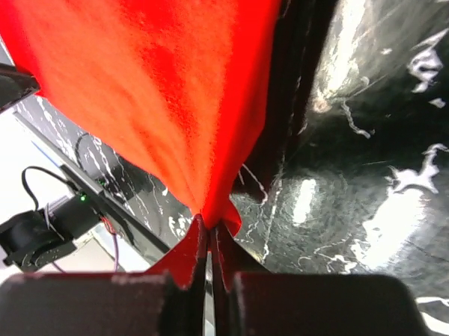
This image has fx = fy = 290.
Please report the distance between the fingertips and the red cloth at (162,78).
2.8 inches
